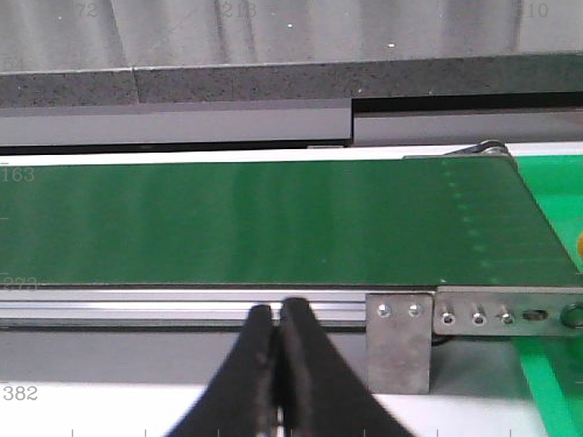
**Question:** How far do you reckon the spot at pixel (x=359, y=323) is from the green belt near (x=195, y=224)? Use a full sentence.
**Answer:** The spot at pixel (x=359, y=323) and the green belt near (x=195, y=224) are 11.8 cm apart.

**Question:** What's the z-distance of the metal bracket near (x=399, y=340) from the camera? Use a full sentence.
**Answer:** The range from the camera to the metal bracket near (x=399, y=340) is 30.8 cm.

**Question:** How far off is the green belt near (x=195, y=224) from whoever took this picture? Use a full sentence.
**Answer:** The camera sees the green belt near (x=195, y=224) at a depth of 35.5 cm.

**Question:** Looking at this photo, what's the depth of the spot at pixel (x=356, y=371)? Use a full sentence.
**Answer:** The distance from the camera to the spot at pixel (x=356, y=371) is 33.5 cm.

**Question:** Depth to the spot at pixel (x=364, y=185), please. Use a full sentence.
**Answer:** The image puts the spot at pixel (x=364, y=185) at a depth of 38.8 cm.

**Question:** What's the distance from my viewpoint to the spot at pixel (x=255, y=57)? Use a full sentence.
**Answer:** Measured from the camera, the spot at pixel (x=255, y=57) is 58.2 cm away.

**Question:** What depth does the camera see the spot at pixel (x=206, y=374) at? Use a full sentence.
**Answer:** The spot at pixel (x=206, y=374) lies at roughly 34.6 cm from the camera.

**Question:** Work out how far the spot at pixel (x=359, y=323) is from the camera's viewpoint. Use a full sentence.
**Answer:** The spot at pixel (x=359, y=323) sits 30.8 cm from the camera.

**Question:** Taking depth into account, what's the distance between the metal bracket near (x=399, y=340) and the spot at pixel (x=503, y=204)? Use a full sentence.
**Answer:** The estimated distance from the spot at pixel (x=503, y=204) to the metal bracket near (x=399, y=340) is 11.6 cm.

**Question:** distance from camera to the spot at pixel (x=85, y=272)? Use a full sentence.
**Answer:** In camera coordinates, the spot at pixel (x=85, y=272) has a depth of 31.7 cm.

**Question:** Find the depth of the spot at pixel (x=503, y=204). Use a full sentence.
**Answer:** From the lens, the spot at pixel (x=503, y=204) is about 36.0 cm away.

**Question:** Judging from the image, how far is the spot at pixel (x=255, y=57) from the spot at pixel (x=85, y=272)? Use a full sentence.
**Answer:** The spot at pixel (x=85, y=272) lies at a distance from the spot at pixel (x=255, y=57) of about 33.7 cm.

